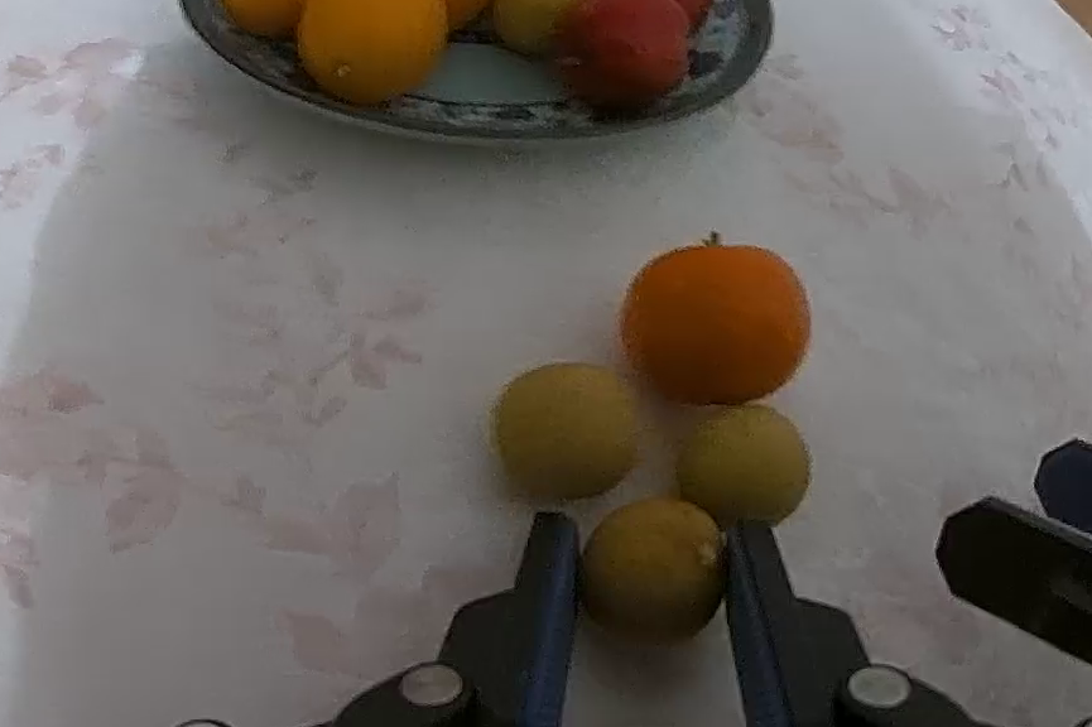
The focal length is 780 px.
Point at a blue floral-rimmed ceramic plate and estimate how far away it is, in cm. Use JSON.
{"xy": [489, 95], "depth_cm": 18.1}
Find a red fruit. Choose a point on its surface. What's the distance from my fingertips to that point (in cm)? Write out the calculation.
Where the fingertips would meet: at (640, 542), depth ~ 13.1 cm
Red fruit: at (623, 38), depth ~ 16.5 cm
Ahead = object depth - fingertip depth = 16.5 - 13.1 = 3.4 cm
Right of the fingertips ~ -0.4 cm
Down from the fingertips ~ -10.3 cm
Total distance = sqrt(ahead**2 + right**2 + down**2) = sqrt(3.4**2 + (-0.4)**2 + (-10.3)**2) = 10.9 cm
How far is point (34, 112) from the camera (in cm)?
14.5
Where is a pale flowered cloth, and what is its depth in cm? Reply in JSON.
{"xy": [90, 374], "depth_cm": 12.0}
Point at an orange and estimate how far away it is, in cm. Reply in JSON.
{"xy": [370, 33], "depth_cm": 14.6}
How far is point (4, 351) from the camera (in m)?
0.115
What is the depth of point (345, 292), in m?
0.146
